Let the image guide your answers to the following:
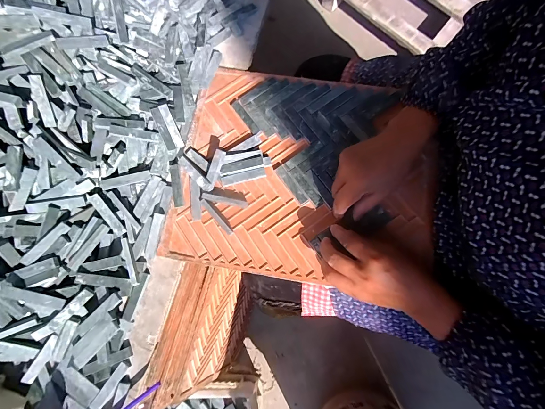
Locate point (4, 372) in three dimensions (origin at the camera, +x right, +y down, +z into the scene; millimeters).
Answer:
(-323, 203, 343)

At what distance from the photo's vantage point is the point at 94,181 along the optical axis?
1.226 ft

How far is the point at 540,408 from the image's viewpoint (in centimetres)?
25.7

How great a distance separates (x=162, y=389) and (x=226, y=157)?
43.1cm

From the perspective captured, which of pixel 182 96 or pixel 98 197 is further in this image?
pixel 182 96

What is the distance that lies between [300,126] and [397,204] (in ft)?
0.566

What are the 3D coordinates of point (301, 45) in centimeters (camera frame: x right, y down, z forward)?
(10.5, -56.3, 101.0)

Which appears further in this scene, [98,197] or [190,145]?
[190,145]

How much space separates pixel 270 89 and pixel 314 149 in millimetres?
114

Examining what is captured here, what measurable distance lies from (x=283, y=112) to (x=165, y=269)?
27.5cm

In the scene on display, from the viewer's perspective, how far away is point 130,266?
1.216ft

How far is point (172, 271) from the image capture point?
38.6 centimetres

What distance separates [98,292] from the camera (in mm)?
361

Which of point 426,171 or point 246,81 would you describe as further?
point 246,81

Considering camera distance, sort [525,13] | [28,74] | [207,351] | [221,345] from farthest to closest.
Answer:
[221,345] > [207,351] > [28,74] > [525,13]

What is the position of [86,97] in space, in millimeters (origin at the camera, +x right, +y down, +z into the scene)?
(-250, -145, 383)

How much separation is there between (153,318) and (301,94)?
0.375 m

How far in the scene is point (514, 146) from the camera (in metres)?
0.238

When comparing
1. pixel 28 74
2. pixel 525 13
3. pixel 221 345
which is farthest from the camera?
pixel 221 345

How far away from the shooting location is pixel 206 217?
396 mm

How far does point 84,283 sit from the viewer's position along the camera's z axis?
0.347 m

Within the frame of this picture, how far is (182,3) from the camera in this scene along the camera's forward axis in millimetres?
429

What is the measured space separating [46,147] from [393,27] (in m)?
0.948
